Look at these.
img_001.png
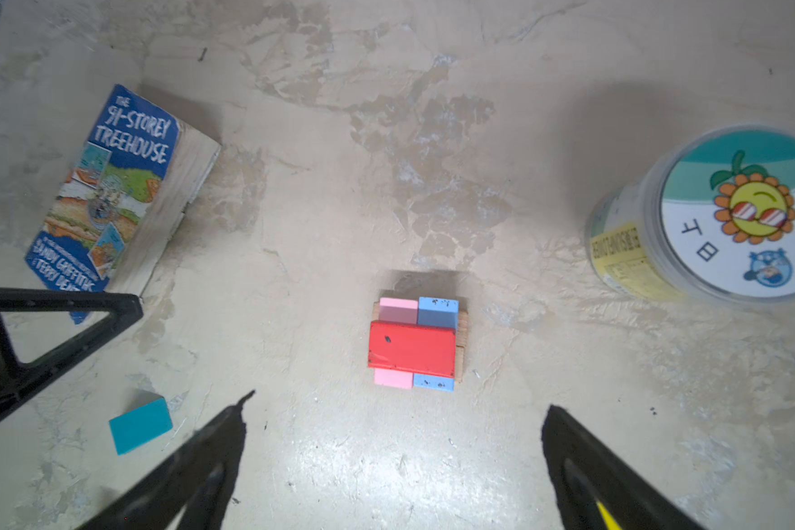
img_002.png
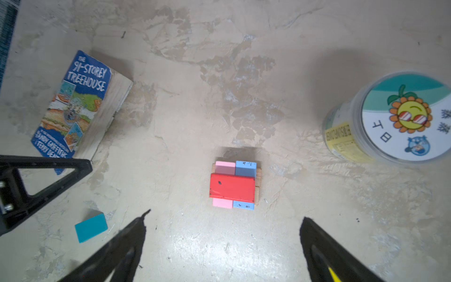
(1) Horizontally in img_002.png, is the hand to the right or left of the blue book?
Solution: right
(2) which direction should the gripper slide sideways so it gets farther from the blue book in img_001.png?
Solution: right
